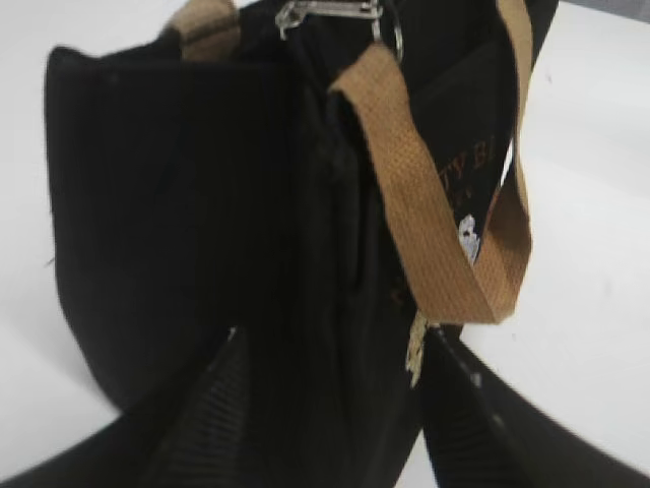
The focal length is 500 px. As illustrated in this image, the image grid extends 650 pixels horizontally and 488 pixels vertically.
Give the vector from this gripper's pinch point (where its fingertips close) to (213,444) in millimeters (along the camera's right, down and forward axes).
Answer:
(-23, 6, -29)

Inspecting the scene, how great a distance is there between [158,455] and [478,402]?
51 mm

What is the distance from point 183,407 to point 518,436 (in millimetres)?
52

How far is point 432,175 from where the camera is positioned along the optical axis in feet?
0.526

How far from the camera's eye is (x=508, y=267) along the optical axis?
26.3cm

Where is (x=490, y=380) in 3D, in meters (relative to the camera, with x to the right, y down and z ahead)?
(0.030, 0.028, 0.092)

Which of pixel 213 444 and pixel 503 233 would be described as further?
pixel 503 233

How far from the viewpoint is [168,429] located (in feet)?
0.245

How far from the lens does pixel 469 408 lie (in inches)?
3.39

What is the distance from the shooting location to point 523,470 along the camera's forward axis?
6.6cm

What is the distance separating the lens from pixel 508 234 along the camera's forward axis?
0.263 m

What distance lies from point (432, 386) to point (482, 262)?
0.547ft

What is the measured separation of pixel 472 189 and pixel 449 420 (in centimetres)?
15.6

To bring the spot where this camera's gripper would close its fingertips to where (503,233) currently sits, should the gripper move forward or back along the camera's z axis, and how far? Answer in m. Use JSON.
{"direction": "forward", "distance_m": 0.144}

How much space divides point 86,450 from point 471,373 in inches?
2.57

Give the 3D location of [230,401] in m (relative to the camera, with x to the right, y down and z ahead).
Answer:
(-0.020, 0.034, 0.100)

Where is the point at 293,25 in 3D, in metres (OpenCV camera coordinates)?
(-0.011, -0.061, 0.151)

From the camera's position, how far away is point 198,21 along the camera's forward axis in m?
0.156

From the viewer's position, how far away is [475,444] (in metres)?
0.083

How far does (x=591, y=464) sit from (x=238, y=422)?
0.227 feet

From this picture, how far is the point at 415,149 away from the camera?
156mm
